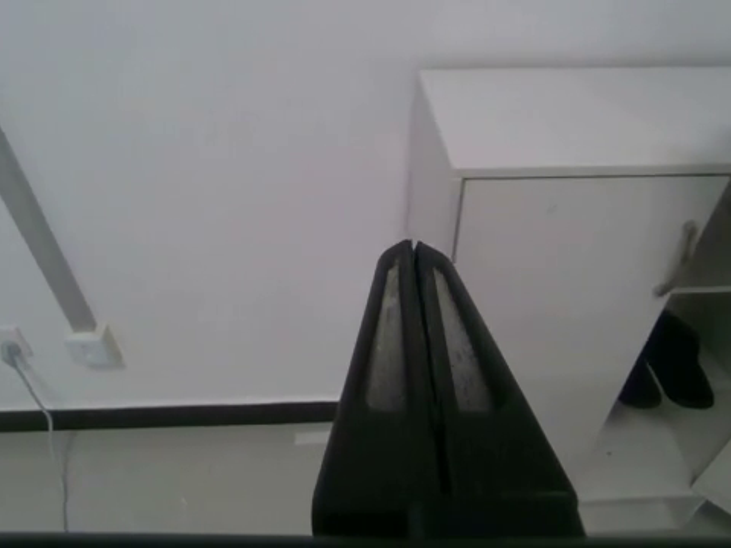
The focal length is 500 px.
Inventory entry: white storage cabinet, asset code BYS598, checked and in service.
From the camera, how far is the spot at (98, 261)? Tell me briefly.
Looks like 69.9 centimeters.
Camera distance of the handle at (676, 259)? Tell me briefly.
Maybe 42.7 centimeters.
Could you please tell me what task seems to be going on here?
Opening or closing a cabinet door
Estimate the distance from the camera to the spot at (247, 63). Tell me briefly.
It's roughly 54.8 centimeters from the lens.
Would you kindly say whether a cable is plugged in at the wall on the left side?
Yes, a cable is plugged in at the wall on the left.
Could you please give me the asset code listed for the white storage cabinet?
BYS598
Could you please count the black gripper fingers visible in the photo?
There are two black gripper fingers.
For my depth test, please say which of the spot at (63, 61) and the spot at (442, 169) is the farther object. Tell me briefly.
The spot at (63, 61) sits farther back.
